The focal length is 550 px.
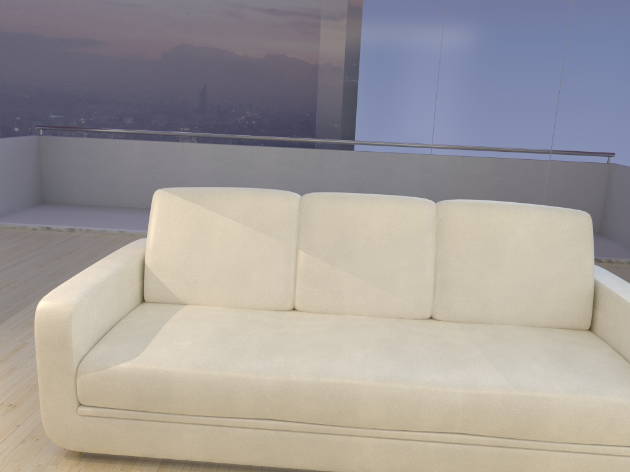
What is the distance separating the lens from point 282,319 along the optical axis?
7.15 feet

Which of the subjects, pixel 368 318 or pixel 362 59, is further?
pixel 362 59

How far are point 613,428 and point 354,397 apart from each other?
2.66ft

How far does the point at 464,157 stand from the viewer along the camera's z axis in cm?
465

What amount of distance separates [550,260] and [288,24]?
9.23 meters

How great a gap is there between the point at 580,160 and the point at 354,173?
191 cm

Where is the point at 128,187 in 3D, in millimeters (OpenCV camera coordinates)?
(-2061, -540, 6021)

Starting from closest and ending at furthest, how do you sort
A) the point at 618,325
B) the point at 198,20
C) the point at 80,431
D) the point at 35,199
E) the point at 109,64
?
the point at 80,431 < the point at 618,325 < the point at 35,199 < the point at 109,64 < the point at 198,20

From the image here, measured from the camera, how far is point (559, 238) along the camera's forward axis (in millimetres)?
2223

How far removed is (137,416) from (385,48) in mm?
3631

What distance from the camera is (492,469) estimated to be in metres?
1.77

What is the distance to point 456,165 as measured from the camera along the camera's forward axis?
15.3 ft

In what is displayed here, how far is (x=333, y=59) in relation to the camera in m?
4.54

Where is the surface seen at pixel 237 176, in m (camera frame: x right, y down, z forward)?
(-0.84, -0.65, 5.92)

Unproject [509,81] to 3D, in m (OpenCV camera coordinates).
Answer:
(1.60, -1.27, 4.49)

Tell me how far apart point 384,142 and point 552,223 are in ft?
8.43

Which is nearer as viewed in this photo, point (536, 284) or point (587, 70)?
point (536, 284)

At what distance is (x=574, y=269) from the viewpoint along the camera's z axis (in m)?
2.20

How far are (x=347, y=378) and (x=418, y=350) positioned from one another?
33 cm

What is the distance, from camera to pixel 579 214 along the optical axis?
226 centimetres

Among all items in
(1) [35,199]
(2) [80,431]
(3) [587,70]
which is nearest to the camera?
(2) [80,431]

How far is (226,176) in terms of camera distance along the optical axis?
5.93 metres
